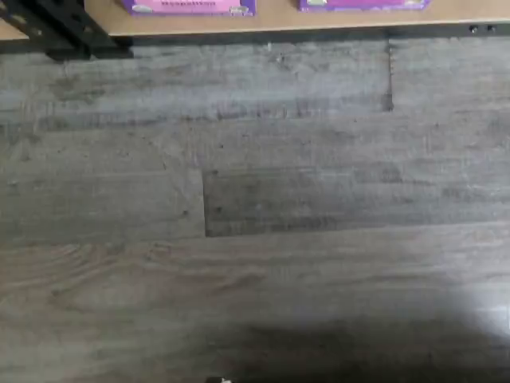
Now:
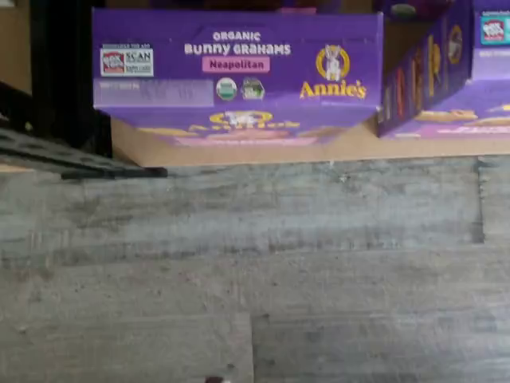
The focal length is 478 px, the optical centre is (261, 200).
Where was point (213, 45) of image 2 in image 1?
out of view
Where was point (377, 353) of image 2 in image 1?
[304, 201]
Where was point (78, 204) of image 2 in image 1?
[60, 81]
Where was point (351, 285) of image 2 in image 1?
[284, 146]
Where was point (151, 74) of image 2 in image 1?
out of view
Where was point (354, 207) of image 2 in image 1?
[287, 82]
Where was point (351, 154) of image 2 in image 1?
[276, 24]
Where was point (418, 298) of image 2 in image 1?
[338, 156]
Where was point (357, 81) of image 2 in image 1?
out of view
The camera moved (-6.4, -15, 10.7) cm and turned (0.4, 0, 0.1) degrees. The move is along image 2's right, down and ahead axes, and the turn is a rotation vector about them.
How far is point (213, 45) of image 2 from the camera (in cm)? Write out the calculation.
In image 1: out of view, so can't triangulate
Depth by eye ≈ 22.5 cm
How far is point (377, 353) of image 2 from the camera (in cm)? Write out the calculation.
In image 1: (304, 201)
Lens distortion: small
Corrected for the turn = (304, 201) rotated by (-0.4, 0, -0.1) degrees = (304, 204)
Shift in y = 204 - 353 = -149 px
Pixels from centre = 204 - 200 = 4 px
Depth = (focal length * move down - pixels from centre * move ahead) / shift = (478 * (-15) - 4 * 10.7) / (-149) = (-7170 - 42.8) / (-149) = -7212.8 / (-149) = 48.4 cm
